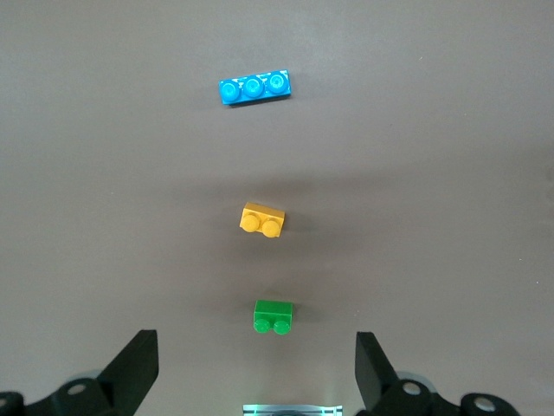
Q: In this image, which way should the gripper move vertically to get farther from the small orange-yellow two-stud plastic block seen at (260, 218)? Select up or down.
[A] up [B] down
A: [B] down
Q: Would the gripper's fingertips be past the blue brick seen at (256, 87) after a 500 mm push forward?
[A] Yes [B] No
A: [A] Yes
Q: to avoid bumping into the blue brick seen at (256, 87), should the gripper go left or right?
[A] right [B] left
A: [A] right
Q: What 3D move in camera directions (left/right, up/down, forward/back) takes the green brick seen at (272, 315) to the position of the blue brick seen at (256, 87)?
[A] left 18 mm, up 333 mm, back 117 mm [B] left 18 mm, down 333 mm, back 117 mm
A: [A] left 18 mm, up 333 mm, back 117 mm
